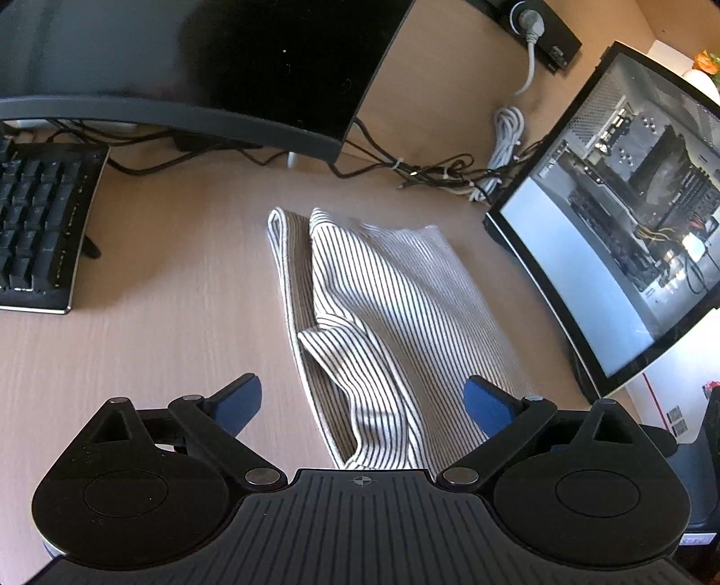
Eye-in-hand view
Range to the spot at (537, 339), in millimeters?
Its depth is about 382 mm.
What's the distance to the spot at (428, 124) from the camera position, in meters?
The depth is 0.445 m.
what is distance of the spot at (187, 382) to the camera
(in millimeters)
Estimated at 168 mm.
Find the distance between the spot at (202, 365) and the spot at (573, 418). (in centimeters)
Close to 18.5 cm.
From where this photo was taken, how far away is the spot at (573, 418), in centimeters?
Roughly 7.3 cm.
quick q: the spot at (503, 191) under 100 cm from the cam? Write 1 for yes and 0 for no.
1
